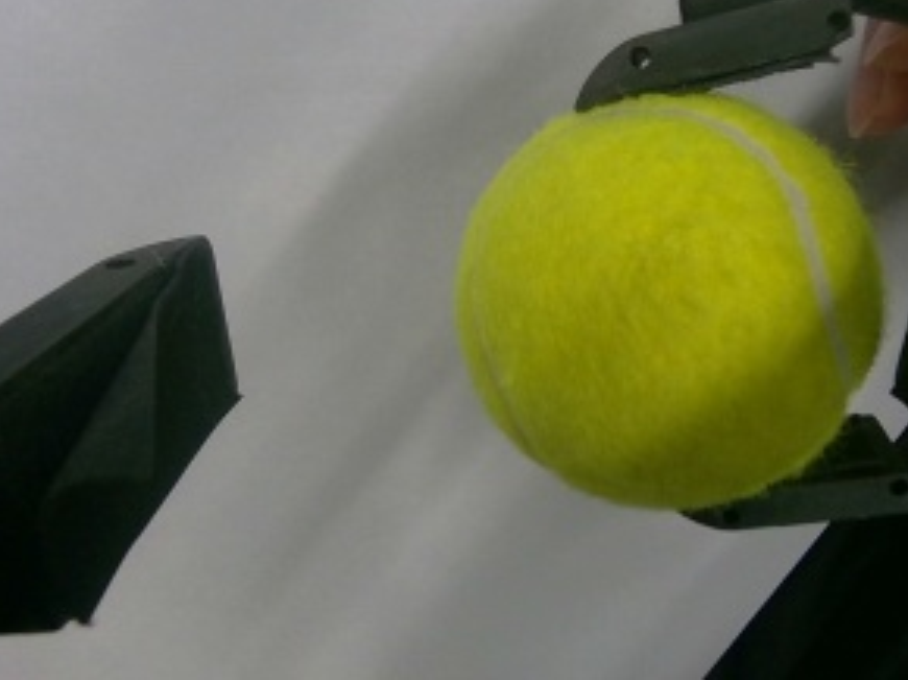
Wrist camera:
Would a 10 cm slot accommodate the tennis ball widthwise?
A) Yes B) No
Answer: A
Depth of the tennis ball from the viewer?
A) 8.4 cm B) 12.6 cm
Answer: A
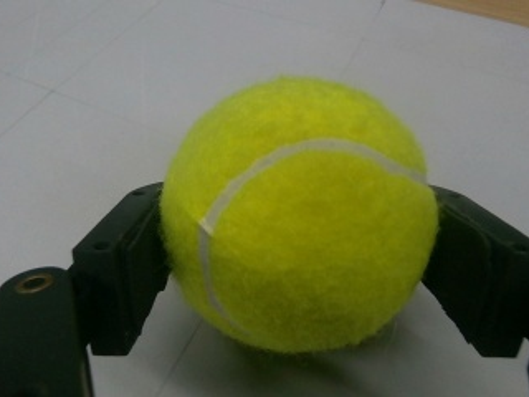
Depth of the tennis ball from the viewer?
A) 4.2 cm B) 6.2 cm
Answer: B
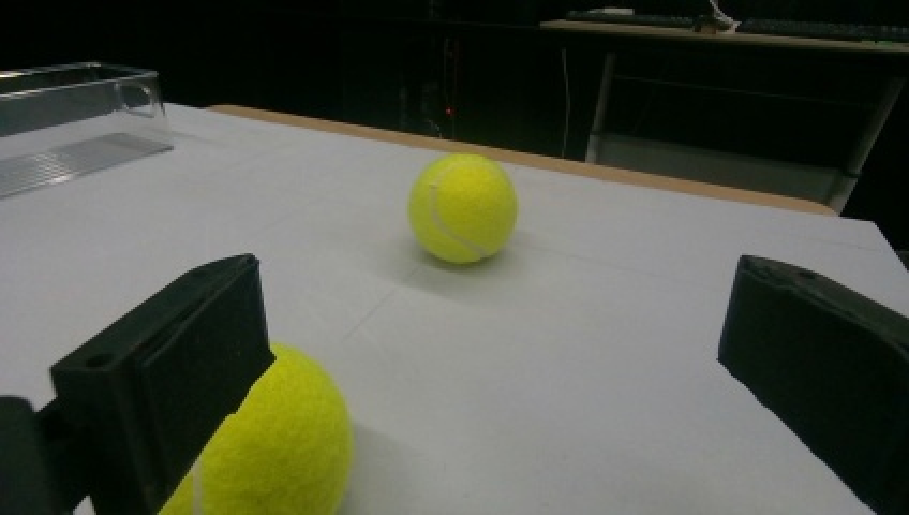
Depth of the tennis ball located at x=462, y=209 from the viewer?
A) 25.4 cm B) 5.5 cm C) 11.8 cm
Answer: A
